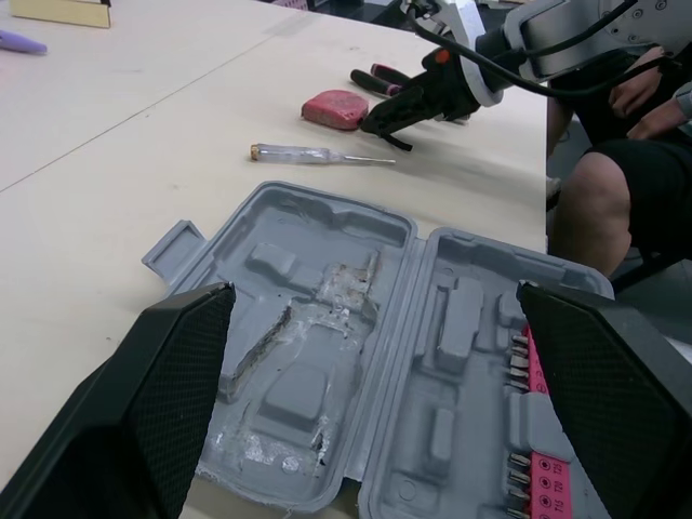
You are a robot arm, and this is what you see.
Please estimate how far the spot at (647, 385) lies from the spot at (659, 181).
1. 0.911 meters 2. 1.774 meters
1. 0.911 meters
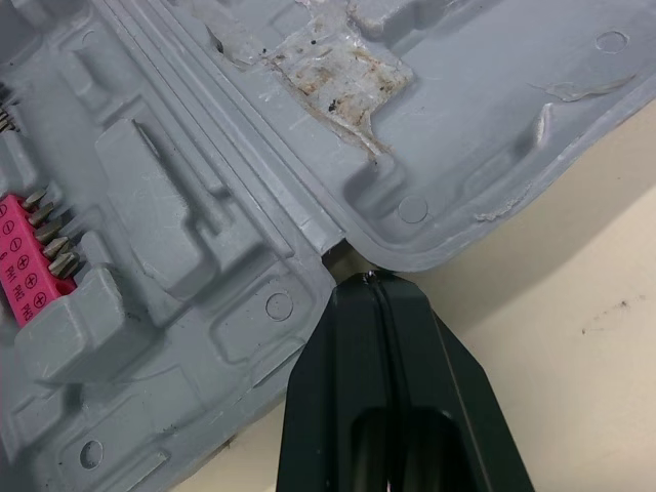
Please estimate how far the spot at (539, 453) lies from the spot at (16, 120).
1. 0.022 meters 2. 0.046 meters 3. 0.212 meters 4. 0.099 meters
3. 0.212 meters
